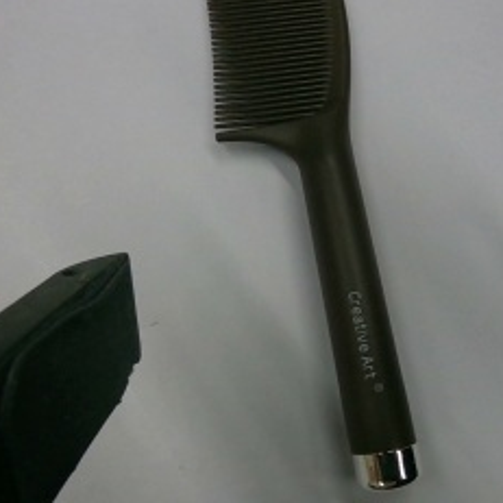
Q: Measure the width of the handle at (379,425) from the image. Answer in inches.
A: 0.6 inches
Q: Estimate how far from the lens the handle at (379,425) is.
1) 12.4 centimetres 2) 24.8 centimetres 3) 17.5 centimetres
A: 1)
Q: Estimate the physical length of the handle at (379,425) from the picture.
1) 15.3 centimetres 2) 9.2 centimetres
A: 2)
